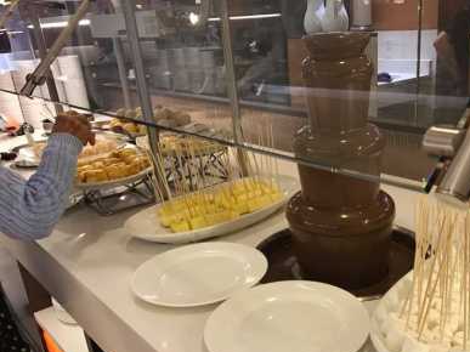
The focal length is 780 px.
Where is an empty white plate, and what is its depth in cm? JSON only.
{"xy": [287, 329], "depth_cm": 133.3}
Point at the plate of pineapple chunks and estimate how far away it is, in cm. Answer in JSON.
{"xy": [213, 210], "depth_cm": 175.3}
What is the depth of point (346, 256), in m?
1.438
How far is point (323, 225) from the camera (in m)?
1.429
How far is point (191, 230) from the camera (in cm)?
168.7
